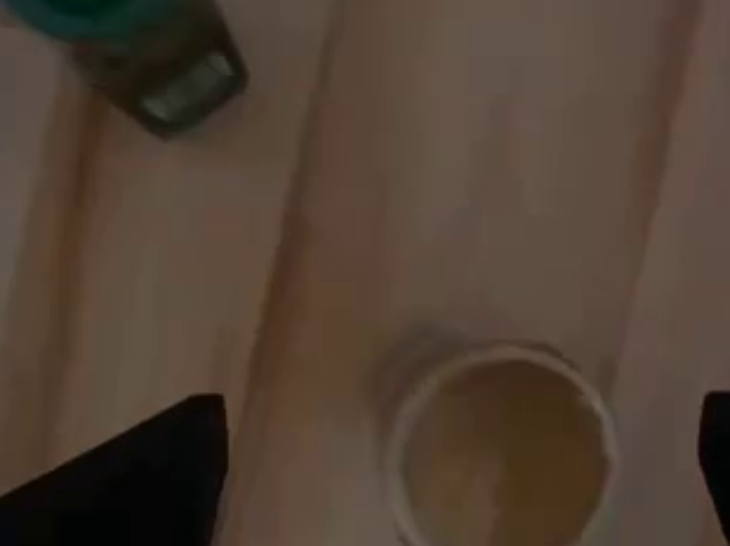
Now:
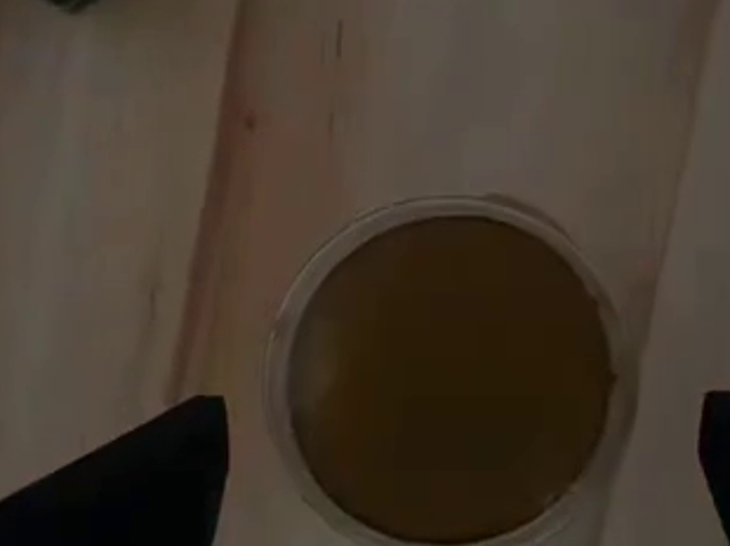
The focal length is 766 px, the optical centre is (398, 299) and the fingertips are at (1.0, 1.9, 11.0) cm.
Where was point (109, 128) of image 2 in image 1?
[192, 234]
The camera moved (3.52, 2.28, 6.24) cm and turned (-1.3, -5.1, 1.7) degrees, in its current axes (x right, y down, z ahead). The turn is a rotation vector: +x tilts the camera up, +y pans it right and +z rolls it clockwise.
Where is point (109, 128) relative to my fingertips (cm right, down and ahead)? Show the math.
Match in image 1: (192, 234)
Lens distortion: small
Corrected for the turn = (192, 234) rotated by (1.3, 5.1, -1.7) degrees = (261, 223)
Shift in x = 261 - 109 = 152 px
Pixels from centre = 261 - 398 = -137 px
Depth = (focal length · move right - pixels from centre · move ahead) / shift = (766 · 3.52 - (-137) · 6.24) / 152 = (2696.32 - (-854.88)) / 152 = 3551.2 / 152 = 23.4 cm
Right of the camera = (x - centre x) · depth / focal length = (109 - 398) · 23.4 / 766 = -8.8 cm
Down from the camera = (y - centre y) · depth / focal length = (128 - 299) · 23.4 / 766 = -5.2 cm
Offset = (right, down, depth) - fingertips = (-8.8, -5.2, 23.4) - (1.0, 1.9, 11.0) = (-9.8, -7.1, 12.4) cm
Would the fingertips close on that exact spot? no
